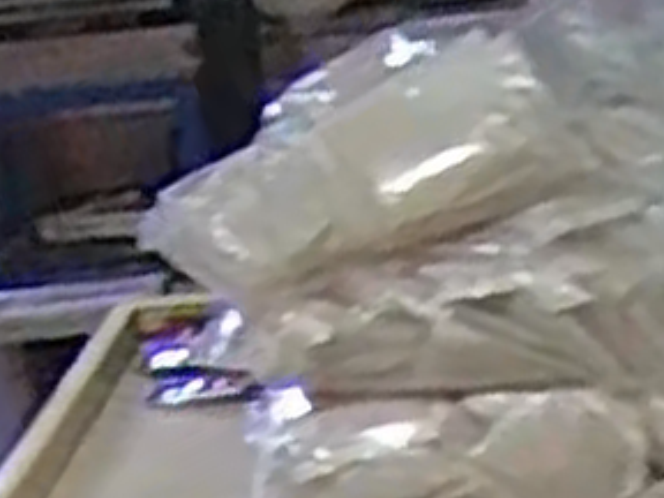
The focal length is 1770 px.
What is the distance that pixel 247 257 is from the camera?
939 millimetres

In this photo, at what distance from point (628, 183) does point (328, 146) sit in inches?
6.27

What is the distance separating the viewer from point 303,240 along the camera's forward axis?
92.5 centimetres

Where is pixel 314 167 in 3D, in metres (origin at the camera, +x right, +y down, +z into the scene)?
(-0.009, -0.044, 0.942)

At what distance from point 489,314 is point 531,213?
5.8 cm

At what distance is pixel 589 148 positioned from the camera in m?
0.924

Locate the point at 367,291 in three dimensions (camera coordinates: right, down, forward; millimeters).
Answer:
(19, 22, 929)

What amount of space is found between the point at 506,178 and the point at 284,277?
0.128m

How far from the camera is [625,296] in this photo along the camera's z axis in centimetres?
88.7

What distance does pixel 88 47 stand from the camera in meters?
2.550

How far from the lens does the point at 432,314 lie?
3.008 feet

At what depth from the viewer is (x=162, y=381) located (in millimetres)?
1372

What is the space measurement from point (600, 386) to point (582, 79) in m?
0.178

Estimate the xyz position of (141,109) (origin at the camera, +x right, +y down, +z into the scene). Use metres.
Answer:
(-0.292, -0.214, 2.725)

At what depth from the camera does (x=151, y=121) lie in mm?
2744

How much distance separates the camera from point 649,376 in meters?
0.895

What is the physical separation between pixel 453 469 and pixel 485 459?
1.8cm

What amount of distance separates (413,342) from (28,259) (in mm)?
1749
